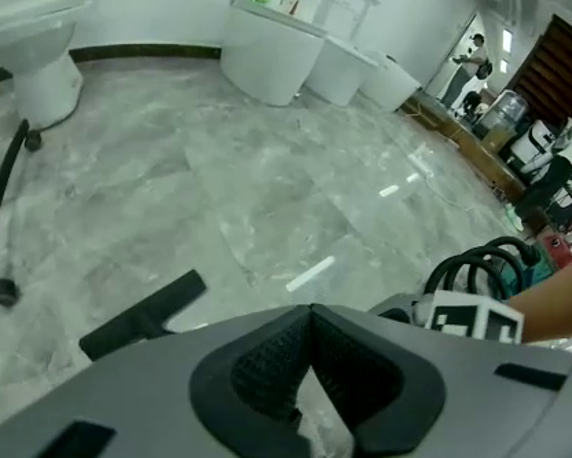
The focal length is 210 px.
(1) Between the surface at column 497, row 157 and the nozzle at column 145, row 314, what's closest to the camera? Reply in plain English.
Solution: Checking the surface at column 497, row 157 against the nozzle at column 145, row 314, the one with less depth is the nozzle at column 145, row 314.
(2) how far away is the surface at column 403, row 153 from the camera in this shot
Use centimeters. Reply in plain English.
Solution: The surface at column 403, row 153 appears at a camera distance of 132.1 cm.
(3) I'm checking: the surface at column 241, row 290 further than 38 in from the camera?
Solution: No
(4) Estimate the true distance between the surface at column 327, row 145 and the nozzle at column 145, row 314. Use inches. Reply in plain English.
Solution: The Euclidean distance from the surface at column 327, row 145 to the nozzle at column 145, row 314 measures 39.1 in.
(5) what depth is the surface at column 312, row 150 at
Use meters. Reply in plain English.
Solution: Along the camera's viewing axis, the surface at column 312, row 150 is 0.905 m out.
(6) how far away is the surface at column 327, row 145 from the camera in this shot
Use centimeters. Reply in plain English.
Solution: The depth of the surface at column 327, row 145 is 99.2 cm.
